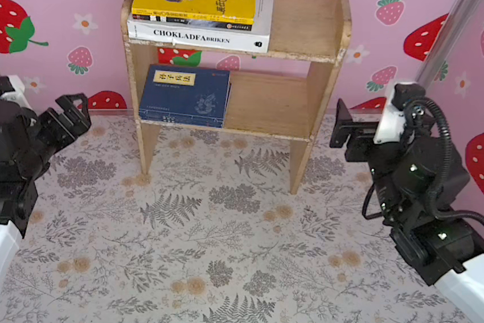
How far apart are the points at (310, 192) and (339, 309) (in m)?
0.296
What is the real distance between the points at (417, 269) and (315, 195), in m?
0.541
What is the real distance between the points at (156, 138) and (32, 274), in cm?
47.8
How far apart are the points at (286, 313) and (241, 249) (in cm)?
16.9
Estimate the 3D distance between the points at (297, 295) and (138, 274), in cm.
34.9
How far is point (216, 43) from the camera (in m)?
0.736
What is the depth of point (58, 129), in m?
0.650
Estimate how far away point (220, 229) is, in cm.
99.8
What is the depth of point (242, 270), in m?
0.930
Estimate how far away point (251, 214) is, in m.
1.026
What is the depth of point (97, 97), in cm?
124.3
